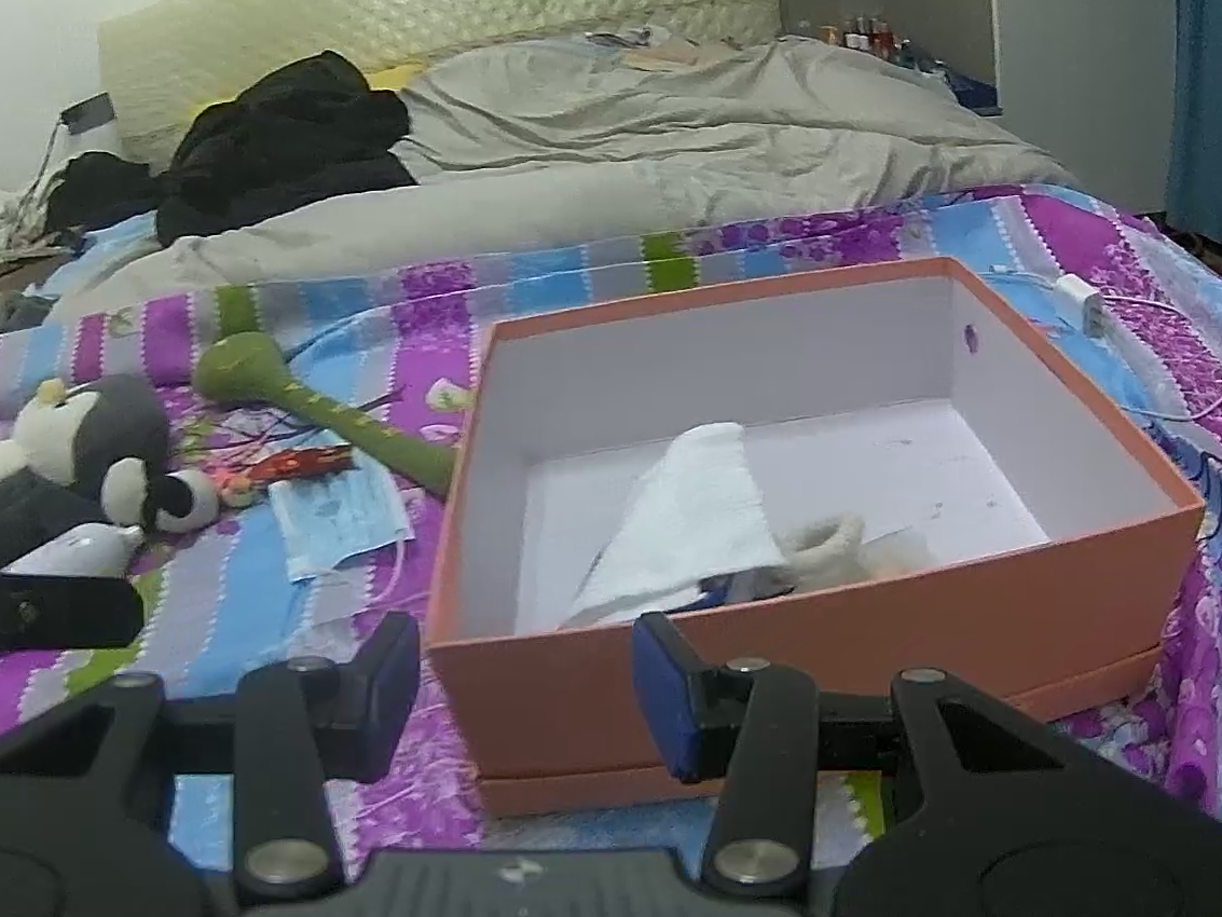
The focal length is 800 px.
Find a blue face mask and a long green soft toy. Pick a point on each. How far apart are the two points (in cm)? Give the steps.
Blue face mask: at (346, 515), depth ≈ 59.1 cm
Long green soft toy: at (244, 368), depth ≈ 77.6 cm
Offset in the image plane ≈ 19.8 cm
Depth offset = 77.6 − 59.1 = 18.5 cm
Straight-line distance = √(offset in the image plane² + depth offset²) = √(19.8² + 18.5²) = 27.1 cm
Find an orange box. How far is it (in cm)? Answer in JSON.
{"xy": [897, 398], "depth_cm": 55.6}
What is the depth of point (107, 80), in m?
1.872
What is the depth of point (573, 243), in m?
0.824
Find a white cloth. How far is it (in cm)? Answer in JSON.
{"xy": [694, 519], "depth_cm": 40.3}
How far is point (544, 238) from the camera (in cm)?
83.0
